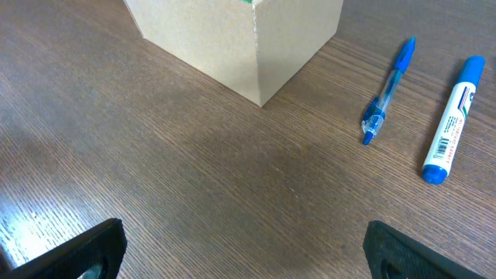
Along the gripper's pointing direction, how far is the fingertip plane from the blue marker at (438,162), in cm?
To be level with the blue marker at (438,162), the gripper must still advance 8.5cm.
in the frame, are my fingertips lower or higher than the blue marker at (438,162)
The fingertips are lower in the frame.
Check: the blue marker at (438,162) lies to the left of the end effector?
no
